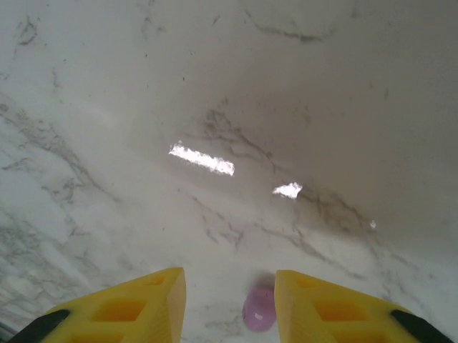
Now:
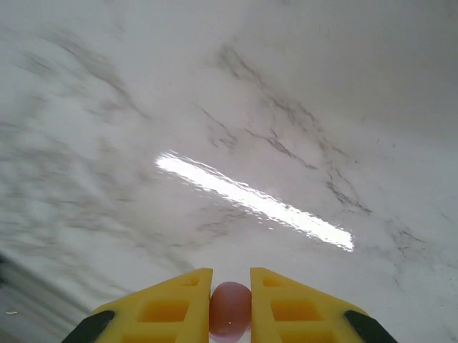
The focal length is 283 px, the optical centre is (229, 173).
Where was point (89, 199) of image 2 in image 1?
[71, 281]
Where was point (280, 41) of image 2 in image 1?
[300, 103]
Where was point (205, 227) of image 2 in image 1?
[212, 325]
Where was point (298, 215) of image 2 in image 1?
hidden
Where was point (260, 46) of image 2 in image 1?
[267, 111]
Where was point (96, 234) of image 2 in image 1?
hidden
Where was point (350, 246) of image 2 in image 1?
out of view
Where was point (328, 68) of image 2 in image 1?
[385, 146]
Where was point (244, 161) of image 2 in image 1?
[256, 260]
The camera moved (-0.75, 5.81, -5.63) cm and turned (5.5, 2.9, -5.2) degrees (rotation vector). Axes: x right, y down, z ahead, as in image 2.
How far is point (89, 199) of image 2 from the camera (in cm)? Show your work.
In image 1: (71, 281)
Lens distortion: small
Without the rotation = (71, 281) rotated by (-5.5, -2.9, 5.2) degrees = (33, 301)
Parallax in y = 301 - 199 = 102 px
Pixels from centre = 301 - 173 = 128 px
Depth = (focal length * move down - pixels from centre * move ahead) / parallax = (283 * 5.81 - 128 * (-5.63)) / 102 = (1644.23 - (-720.64)) / 102 = 2364.87 / 102 = 23.2 cm
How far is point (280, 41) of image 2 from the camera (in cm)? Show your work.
In image 1: (300, 103)
Lens distortion: small
Without the rotation = (300, 103) rotated by (-5.5, -2.9, 5.2) degrees = (288, 138)
Parallax in y = 138 - 41 = 97 px
Pixels from centre = 138 - 173 = -35 px
Depth = (focal length * move down - pixels from centre * move ahead) / parallax = (283 * 5.81 - (-35) * (-5.63)) / 97 = (1644.23 - 197.05) / 97 = 1447.18 / 97 = 14.9 cm
